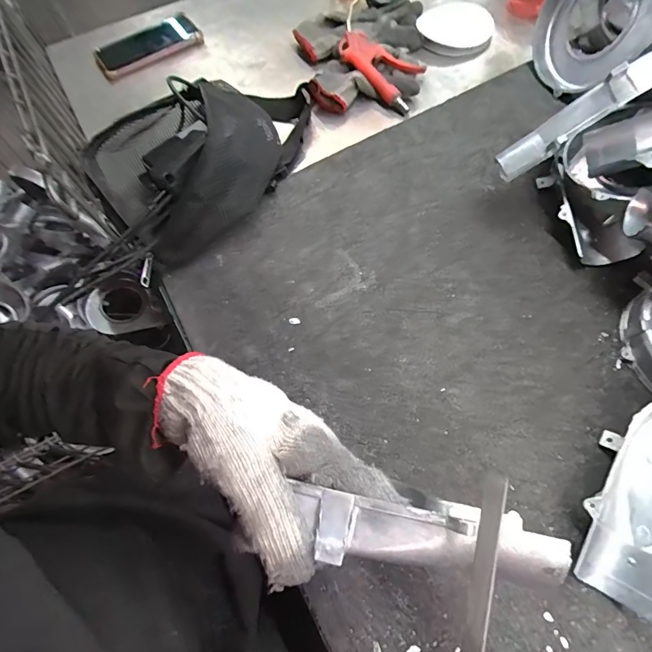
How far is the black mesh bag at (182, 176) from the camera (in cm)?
48.5
